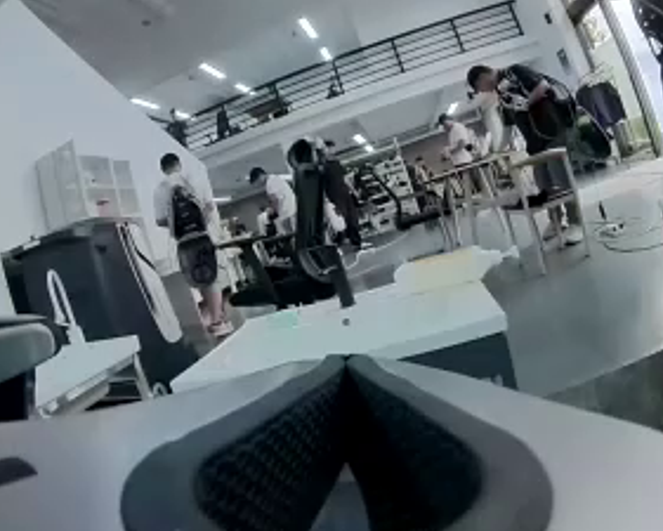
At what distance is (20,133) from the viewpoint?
94.25 inches

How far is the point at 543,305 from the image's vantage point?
1.624 metres

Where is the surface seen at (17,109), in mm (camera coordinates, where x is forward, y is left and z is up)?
(2350, 2795, 1196)

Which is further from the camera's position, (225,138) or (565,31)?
(225,138)

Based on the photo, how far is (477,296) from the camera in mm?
751

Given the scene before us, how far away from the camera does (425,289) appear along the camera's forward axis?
89.7 centimetres

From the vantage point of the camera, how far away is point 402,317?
0.782m

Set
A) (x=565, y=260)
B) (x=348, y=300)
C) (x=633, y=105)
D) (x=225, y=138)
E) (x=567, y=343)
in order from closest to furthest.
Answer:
(x=348, y=300) < (x=567, y=343) < (x=565, y=260) < (x=633, y=105) < (x=225, y=138)

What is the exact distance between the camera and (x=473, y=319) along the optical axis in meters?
0.631

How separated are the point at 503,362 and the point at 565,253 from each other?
6.431 ft

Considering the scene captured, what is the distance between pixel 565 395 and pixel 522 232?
242.8 cm

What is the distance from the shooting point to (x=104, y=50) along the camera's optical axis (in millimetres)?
5941

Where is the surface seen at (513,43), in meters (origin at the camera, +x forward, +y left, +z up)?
(5.310, -3.450, 4.011)

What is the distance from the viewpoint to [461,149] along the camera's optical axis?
15.909ft

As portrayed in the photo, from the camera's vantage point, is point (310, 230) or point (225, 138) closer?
point (310, 230)

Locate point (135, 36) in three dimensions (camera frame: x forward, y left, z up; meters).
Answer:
(6.085, 4.349, 4.702)

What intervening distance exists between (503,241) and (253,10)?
6.512 meters

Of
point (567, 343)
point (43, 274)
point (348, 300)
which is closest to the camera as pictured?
point (348, 300)

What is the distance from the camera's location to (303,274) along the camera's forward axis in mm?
1875

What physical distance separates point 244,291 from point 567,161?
6.626ft

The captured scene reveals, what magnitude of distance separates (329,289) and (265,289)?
334 mm

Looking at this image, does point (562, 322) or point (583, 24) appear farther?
point (583, 24)

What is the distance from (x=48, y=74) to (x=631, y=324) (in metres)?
4.712
